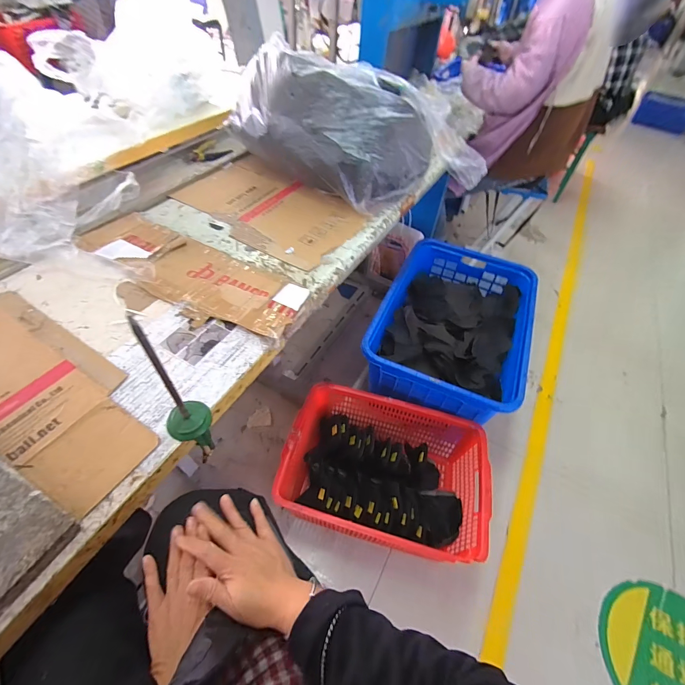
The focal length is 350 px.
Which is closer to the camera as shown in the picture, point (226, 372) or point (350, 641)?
point (350, 641)

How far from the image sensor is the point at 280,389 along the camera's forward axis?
4.755ft

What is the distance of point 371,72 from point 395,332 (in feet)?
2.619

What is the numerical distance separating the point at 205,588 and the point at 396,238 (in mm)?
1559

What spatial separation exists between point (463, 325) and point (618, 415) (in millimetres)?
827

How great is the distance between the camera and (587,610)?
101.5 centimetres

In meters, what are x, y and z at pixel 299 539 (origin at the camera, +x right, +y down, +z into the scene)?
(-0.136, 0.617, 1.092)

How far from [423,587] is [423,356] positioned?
70.1cm

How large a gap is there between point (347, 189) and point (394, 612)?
1.180 metres

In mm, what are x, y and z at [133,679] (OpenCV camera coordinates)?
(-227, 365, 378)

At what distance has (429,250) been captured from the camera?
154.4 cm

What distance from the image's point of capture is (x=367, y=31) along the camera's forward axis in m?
1.358

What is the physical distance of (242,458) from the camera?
1309 millimetres

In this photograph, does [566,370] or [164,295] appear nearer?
[164,295]

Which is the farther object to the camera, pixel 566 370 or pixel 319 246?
pixel 566 370

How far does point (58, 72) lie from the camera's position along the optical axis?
3.463ft

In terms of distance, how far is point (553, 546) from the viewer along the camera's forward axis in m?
1.107

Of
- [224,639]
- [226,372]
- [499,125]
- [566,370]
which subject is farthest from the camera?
[566,370]

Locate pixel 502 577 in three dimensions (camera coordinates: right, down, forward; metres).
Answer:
(0.485, 0.710, 1.053)

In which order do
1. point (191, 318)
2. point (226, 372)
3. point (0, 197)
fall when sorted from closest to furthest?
point (226, 372) < point (191, 318) < point (0, 197)

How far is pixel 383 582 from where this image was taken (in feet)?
3.378

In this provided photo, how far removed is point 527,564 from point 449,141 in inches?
52.26

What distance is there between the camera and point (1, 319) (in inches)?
24.54
